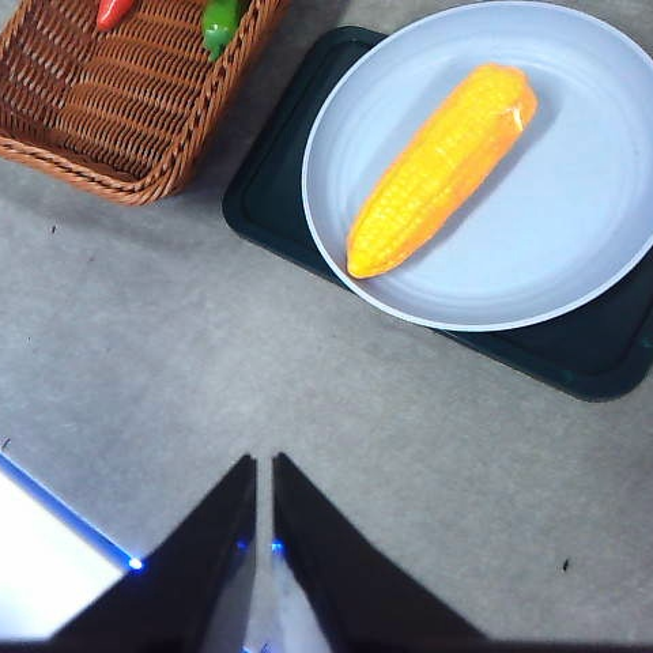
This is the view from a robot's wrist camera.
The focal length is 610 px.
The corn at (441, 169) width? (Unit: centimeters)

4.2cm or so.

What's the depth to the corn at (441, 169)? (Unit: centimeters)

About 32.7cm.

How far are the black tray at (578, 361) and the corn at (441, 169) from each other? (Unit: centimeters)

That's roughly 12.3cm.

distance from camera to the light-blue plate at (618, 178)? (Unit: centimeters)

It's roughly 33.5cm from the lens.

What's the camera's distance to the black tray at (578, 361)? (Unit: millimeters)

Approximately 321mm.

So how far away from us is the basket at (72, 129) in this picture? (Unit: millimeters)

Depth: 470mm.

